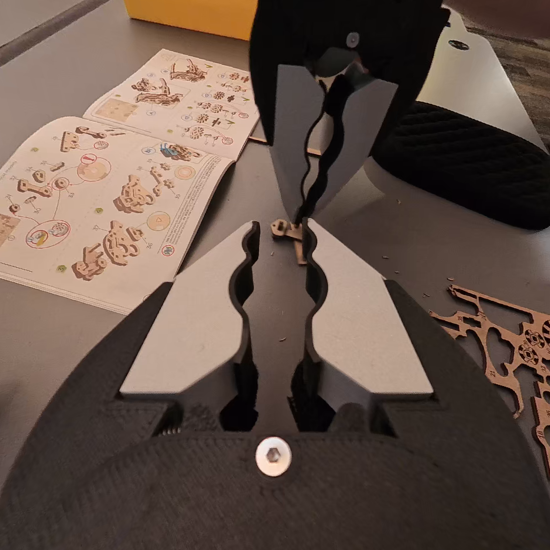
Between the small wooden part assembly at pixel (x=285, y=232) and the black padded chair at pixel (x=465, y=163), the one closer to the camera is the small wooden part assembly.
